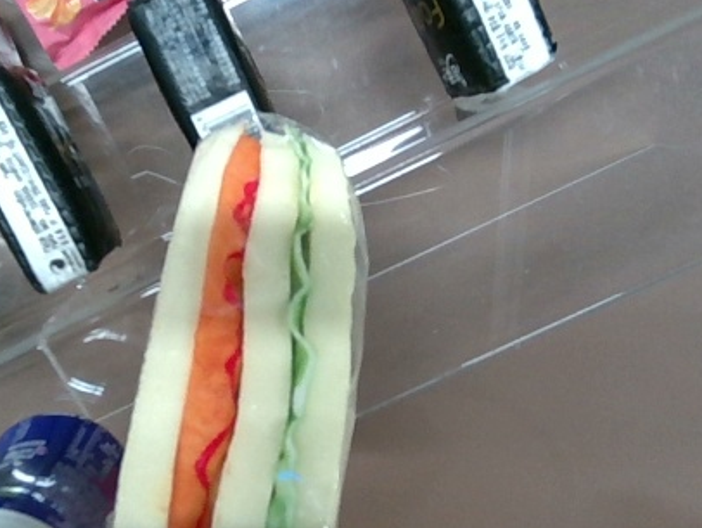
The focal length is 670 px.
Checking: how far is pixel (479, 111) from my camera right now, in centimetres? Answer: Roughly 22.8 cm.
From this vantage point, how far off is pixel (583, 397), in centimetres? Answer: The depth is 41.0 cm.
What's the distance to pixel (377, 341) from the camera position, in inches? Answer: Somewhere near 15.3 in.
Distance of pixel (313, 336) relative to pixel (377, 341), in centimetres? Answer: Estimated: 22.3 cm.
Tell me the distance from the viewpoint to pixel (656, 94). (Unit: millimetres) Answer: Roughly 379 mm.
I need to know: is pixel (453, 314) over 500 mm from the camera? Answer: no
